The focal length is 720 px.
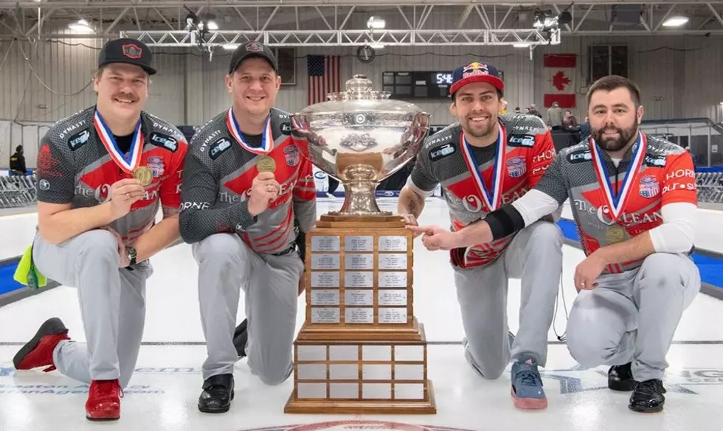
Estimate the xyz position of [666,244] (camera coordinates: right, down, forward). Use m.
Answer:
(1.01, 0.10, 2.39)

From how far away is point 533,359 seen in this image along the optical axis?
2436 mm

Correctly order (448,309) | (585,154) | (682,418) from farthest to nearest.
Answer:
1. (448,309)
2. (585,154)
3. (682,418)

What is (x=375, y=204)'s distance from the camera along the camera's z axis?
2.47m

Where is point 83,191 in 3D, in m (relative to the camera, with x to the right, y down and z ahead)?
(-0.97, -0.09, 2.53)

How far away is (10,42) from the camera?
20.7 m

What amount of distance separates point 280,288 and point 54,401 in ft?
2.88

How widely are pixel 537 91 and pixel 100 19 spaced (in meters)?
12.9

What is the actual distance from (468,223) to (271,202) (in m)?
0.83

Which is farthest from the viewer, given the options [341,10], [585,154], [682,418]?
[341,10]

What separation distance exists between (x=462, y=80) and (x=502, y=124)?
28 centimetres

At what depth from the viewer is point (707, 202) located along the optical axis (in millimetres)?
13953

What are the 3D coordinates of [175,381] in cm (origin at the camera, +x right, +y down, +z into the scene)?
(-68, 61, 265)

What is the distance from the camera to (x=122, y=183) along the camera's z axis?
228 centimetres

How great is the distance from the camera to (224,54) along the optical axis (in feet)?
74.6

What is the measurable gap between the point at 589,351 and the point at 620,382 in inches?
6.5

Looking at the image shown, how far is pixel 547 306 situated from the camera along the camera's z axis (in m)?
2.46

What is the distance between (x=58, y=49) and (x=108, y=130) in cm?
2095

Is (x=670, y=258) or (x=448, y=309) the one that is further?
(x=448, y=309)

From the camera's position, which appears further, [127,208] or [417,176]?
[417,176]

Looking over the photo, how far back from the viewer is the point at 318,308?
91.7 inches

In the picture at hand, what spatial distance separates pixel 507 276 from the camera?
9.45ft

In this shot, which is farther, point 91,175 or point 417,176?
point 417,176
